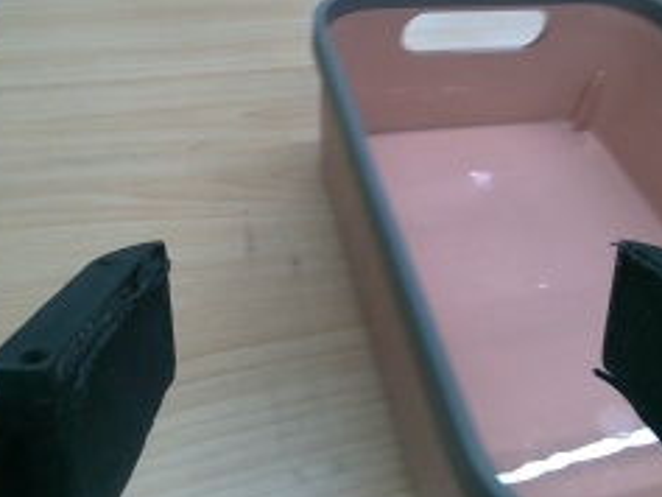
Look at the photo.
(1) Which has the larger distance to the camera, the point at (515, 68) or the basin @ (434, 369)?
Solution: I'd go with the point at (515, 68).
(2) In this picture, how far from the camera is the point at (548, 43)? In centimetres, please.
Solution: Close to 34.1 centimetres.
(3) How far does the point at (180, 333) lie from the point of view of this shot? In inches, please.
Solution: It's 10.4 inches away.
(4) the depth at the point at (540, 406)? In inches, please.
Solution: Roughly 10.0 inches.
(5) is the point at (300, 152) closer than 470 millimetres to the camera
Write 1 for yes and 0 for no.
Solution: 1
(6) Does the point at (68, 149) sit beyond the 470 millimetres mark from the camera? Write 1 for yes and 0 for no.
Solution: 0
